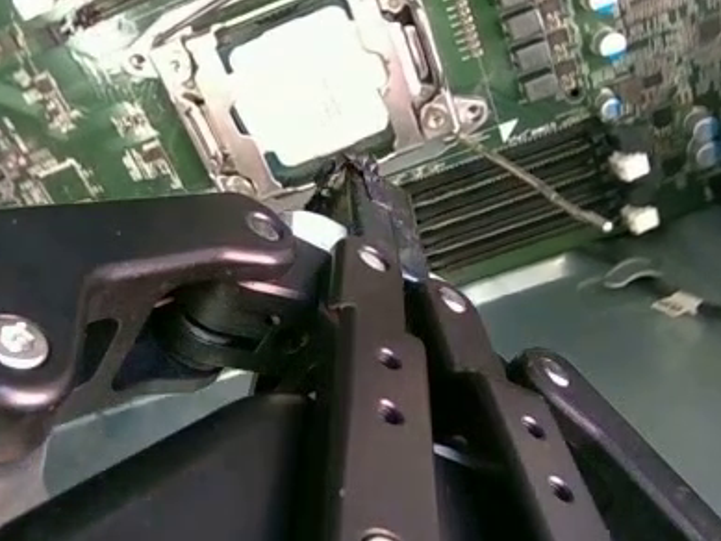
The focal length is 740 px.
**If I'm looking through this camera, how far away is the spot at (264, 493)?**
Somewhere near 7.5 centimeters.

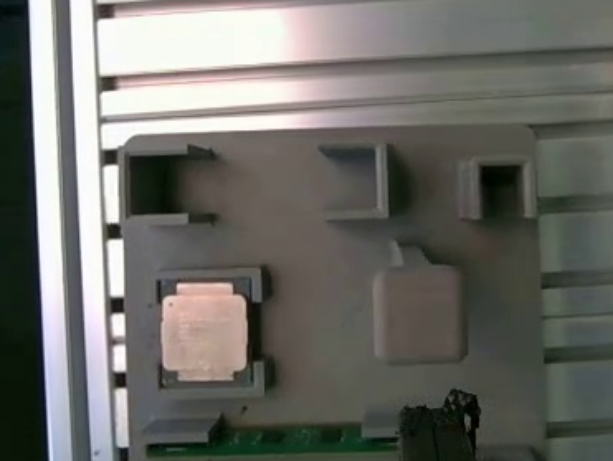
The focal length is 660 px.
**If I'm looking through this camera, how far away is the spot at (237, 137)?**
Somewhere near 35.2 centimeters.

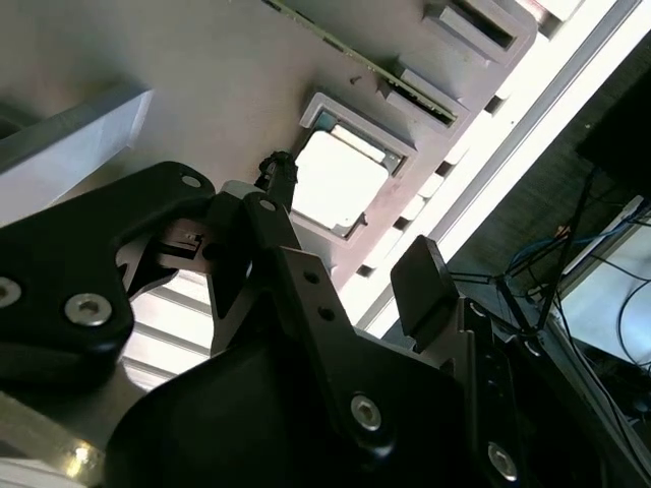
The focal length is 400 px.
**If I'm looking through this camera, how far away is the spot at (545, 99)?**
Somewhere near 19.9 centimeters.

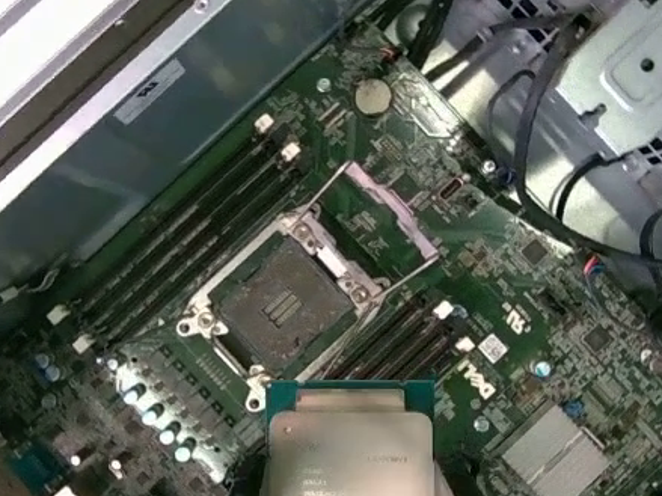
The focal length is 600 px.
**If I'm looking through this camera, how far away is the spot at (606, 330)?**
Somewhere near 33.1 centimeters.

